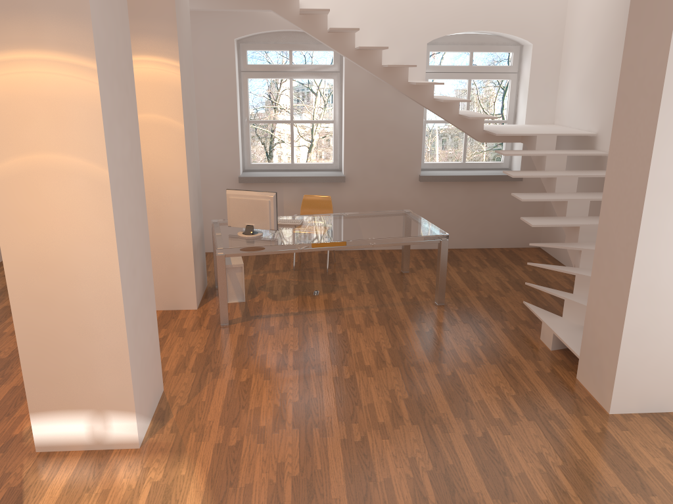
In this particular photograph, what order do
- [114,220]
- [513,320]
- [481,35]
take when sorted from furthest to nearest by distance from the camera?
[481,35] > [513,320] > [114,220]

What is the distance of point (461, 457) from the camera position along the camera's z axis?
3589 mm

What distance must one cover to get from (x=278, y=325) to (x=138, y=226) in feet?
6.72

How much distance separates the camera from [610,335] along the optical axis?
4014 mm

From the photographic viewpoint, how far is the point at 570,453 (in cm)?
362

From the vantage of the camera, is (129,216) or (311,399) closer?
(129,216)

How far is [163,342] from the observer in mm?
5070

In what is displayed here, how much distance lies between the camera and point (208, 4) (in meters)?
6.11

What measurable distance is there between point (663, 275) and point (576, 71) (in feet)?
12.6

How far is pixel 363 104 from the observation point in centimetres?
717

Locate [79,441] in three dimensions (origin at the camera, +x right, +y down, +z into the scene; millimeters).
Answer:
(-1590, 1175, 3611)

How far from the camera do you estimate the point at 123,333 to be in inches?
135

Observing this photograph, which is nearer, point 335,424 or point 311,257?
point 335,424

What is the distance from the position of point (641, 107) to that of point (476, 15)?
385 centimetres

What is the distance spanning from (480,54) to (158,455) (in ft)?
25.5

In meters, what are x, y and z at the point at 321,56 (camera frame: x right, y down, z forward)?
(-0.23, -3.01, 8.97)

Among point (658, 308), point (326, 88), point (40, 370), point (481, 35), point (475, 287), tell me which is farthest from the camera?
point (326, 88)

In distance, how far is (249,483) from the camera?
3.35 metres

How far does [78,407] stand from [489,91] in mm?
7834

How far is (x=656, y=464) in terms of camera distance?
353cm

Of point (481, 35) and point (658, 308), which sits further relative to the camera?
point (481, 35)

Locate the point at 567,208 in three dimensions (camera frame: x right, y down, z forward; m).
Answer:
(2.23, -0.42, 5.62)

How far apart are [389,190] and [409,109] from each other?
1046 mm
